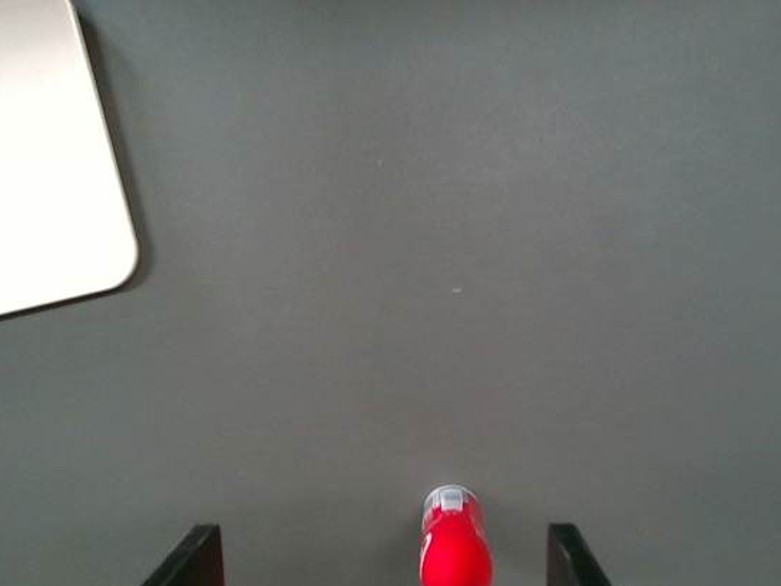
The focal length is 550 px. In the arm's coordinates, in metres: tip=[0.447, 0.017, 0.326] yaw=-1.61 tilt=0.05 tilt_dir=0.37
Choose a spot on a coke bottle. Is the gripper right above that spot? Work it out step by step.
Coke bottle: pixel (453, 569)
Going straight down, the gripper lands at: (413, 374)
Offset right in the image: about 0.028 m
Offset up in the image: about -0.113 m
Image right, in the arm's axes = (cos(yaw), sin(yaw)) = (cos(-1.61), sin(-1.61)) = (-0.039, -0.999)
Image up, in the arm's axes = (-sin(yaw), cos(yaw)) = (0.999, -0.039)
Move = offset right * image right + offset up * image up = 0.028 * (-0.039, -0.999) + (-0.113) * (0.999, -0.039) = (-0.114, -0.024) m
Target = tip + move = (0.447, 0.017) + (-0.114, -0.024) = (0.333, -0.007) m
Distance to move = sqrt((-0.114)^2 + (-0.024)^2) = 0.116 m
Lined up (within 0.02 m)? 0.116 >= 0.02, so no
